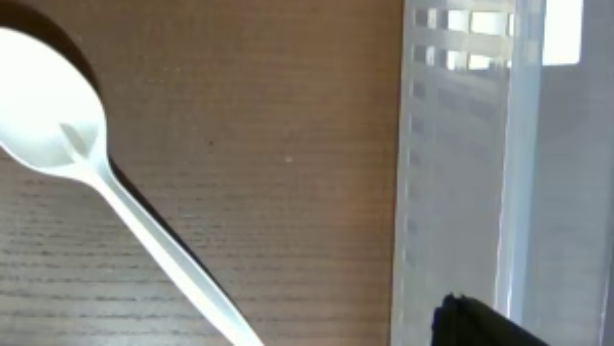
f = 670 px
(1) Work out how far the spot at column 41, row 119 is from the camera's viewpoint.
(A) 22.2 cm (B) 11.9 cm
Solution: A
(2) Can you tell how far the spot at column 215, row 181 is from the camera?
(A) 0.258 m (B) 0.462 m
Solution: A
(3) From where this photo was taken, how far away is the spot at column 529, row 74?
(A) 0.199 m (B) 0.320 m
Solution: A
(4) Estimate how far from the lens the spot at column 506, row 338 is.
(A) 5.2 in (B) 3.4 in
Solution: B
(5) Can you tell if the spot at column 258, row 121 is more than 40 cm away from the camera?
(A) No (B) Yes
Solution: A
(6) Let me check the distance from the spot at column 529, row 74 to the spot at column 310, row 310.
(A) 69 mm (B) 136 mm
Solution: B
